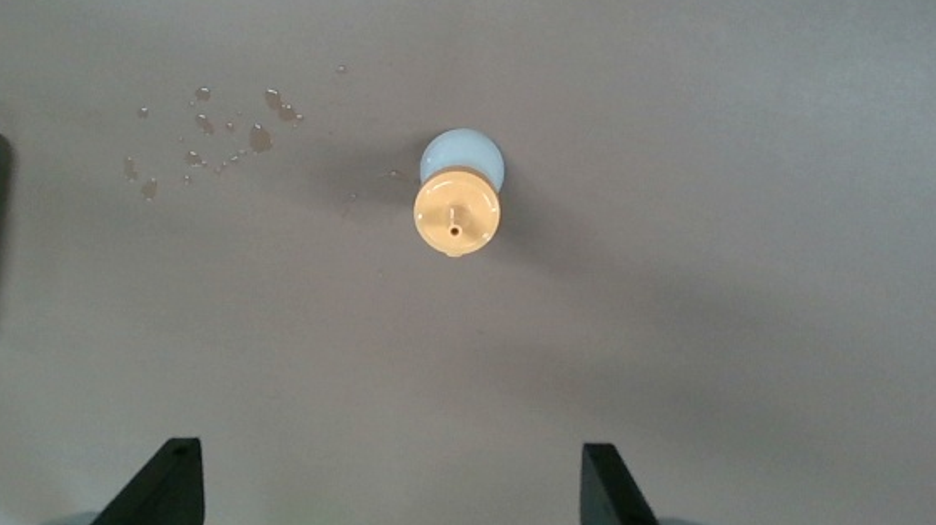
[request] my fingertips and the cap at (454, 217): how far apart? Measure in cm.
[reply] 23.8 cm
